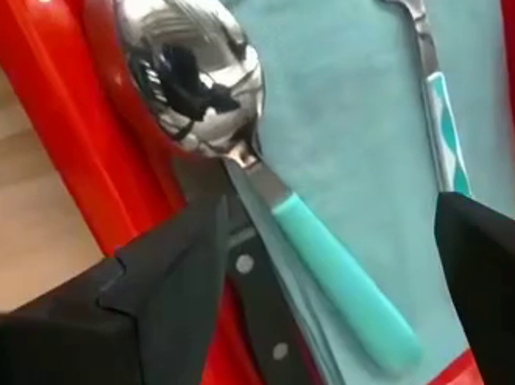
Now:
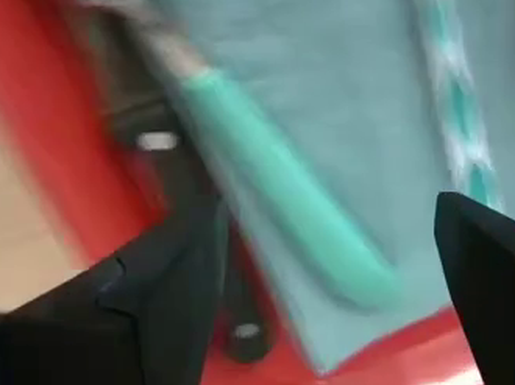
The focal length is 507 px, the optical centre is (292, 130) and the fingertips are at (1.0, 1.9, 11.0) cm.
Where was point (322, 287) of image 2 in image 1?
[367, 362]
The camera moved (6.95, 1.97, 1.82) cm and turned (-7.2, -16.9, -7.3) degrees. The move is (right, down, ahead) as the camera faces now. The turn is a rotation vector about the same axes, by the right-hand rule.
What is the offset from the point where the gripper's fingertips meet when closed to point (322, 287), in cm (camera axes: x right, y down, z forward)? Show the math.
In image 1: (367, 362)
Lens distortion: small
Corrected for the turn = (367, 362) rotated by (7.2, 16.9, 7.3) degrees = (495, 321)
Disparity in x = 495 - 322 = 173 px
Pixels from centre = 495 - 292 = 203 px
Depth = (focal length * move right - pixels from centre * move ahead) / disparity = (507 * 6.95 - 203 * 1.82) / 173 = (3523.65 - 369.46) / 173 = 3154.19 / 173 = 18.2 cm
Right of the camera = (x - centre x) * depth / focal length = (322 - 292) * 18.2 / 507 = 1.1 cm
Down from the camera = (y - centre y) * depth / focal length = (287 - 130) * 18.2 / 507 = 5.6 cm
From the fingertips = (right, down, depth) - fingertips = (1.1, 5.6, 18.2) - (1.0, 1.9, 11.0) = (0.1, 3.7, 7.2) cm
Would the fingertips close on that exact spot? no
